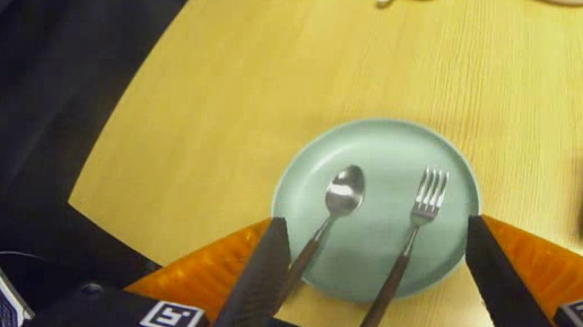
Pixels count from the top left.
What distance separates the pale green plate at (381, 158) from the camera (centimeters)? The pale green plate at (381, 158) sits about 37.0 centimeters away.
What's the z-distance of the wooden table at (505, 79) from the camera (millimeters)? Its depth is about 344 millimeters.
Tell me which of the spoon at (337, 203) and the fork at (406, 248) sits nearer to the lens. The fork is the nearer one.
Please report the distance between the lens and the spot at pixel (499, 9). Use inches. Roughly 15.2 inches from the viewpoint.
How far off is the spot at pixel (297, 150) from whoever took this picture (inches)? Somewhere near 16.5 inches.
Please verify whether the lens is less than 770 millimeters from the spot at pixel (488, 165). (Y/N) Y
